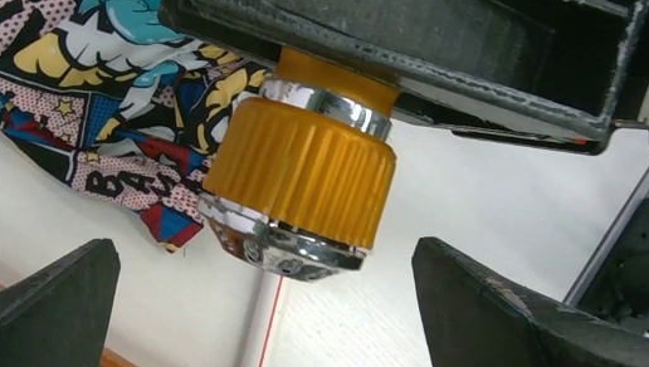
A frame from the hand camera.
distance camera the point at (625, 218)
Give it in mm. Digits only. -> 612
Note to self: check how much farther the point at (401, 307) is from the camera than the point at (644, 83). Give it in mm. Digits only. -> 395
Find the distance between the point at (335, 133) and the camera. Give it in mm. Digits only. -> 104
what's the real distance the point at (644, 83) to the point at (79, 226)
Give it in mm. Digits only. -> 415
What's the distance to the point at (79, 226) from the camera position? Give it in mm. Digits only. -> 429
